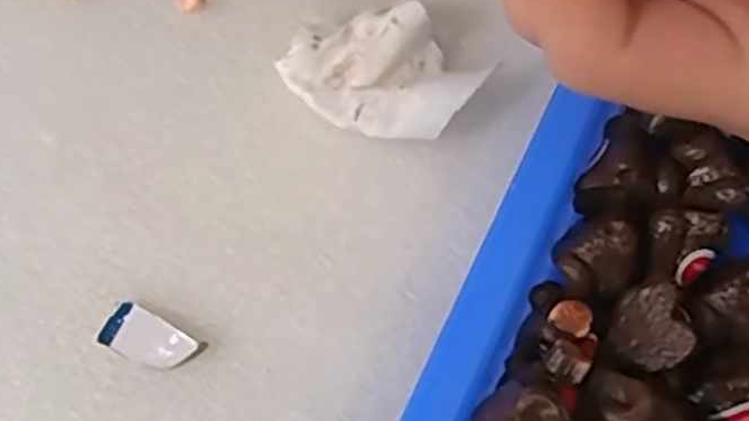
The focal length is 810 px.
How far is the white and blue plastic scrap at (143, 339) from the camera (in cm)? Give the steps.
Opposite edges: (108, 317), (185, 362)
Actual size: about 2.0 cm
Size in the image = sqrt((185 - 108)^2 + (362 - 317)^2) = 89 px
Depth = focal length * actual size / size in the image = 810 * 2.0 / 89 = 18.2 cm
